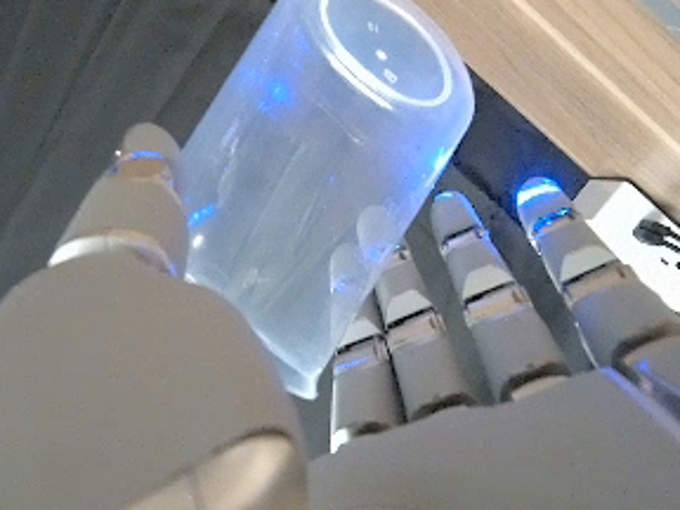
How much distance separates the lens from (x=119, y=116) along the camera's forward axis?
2.139 feet

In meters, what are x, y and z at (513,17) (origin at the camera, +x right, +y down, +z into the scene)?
(0.127, -0.161, 0.404)

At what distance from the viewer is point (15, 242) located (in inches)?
27.32

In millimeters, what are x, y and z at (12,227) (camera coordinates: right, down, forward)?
(-449, -33, 691)

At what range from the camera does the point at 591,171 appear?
55.6cm

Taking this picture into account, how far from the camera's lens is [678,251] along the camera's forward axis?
506 millimetres

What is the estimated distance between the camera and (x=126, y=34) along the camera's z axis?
63.0 cm

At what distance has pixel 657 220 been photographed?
507mm

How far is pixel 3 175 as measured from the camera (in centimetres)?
67.9

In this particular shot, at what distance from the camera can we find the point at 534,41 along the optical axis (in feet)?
1.339

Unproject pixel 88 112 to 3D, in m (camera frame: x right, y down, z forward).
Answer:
(-0.322, -0.166, 0.654)

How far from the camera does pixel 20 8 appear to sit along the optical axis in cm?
63.4
